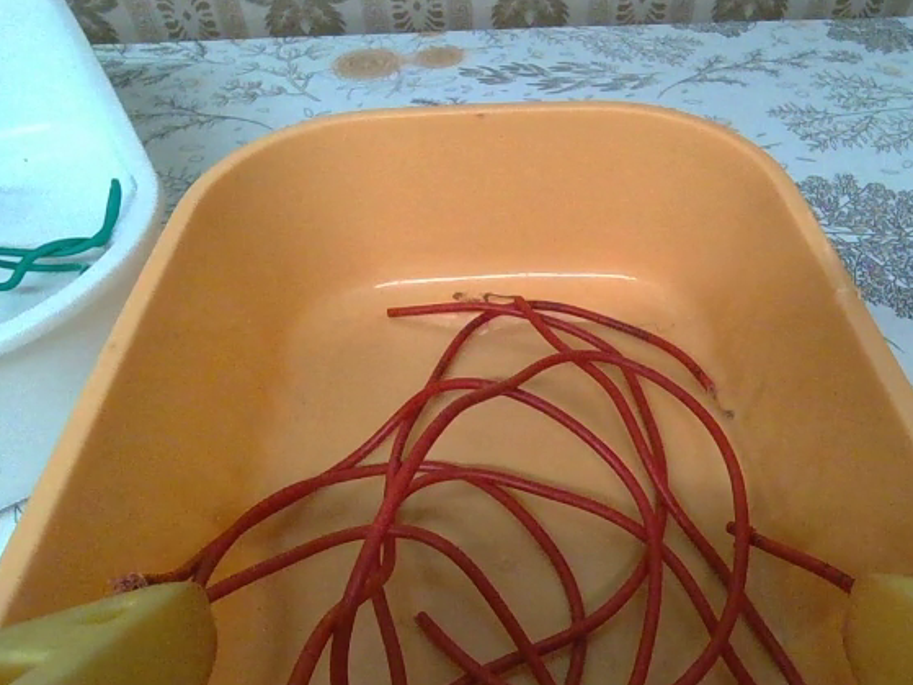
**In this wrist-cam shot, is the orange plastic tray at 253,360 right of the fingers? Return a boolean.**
False

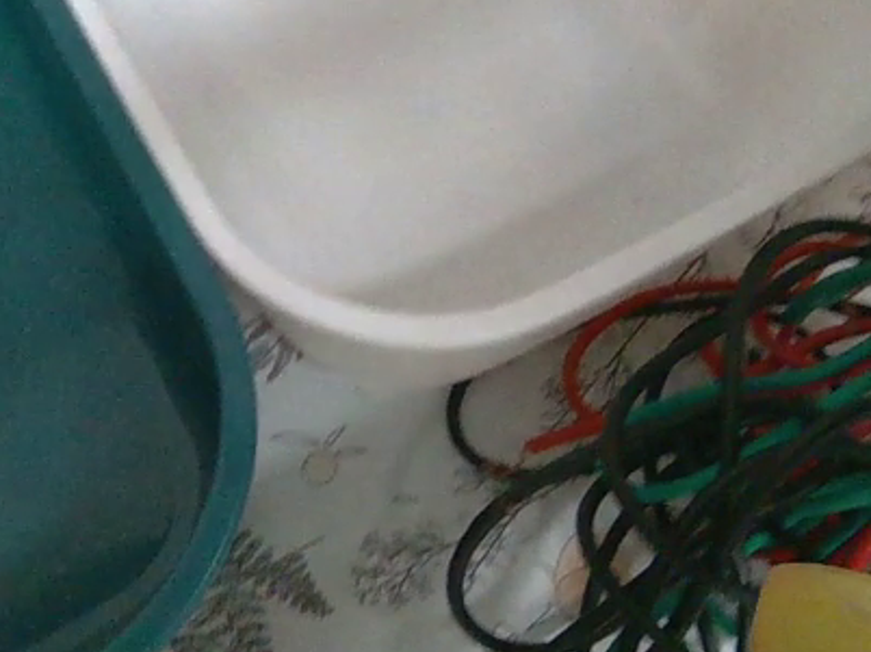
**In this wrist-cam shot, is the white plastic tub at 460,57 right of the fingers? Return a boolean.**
True

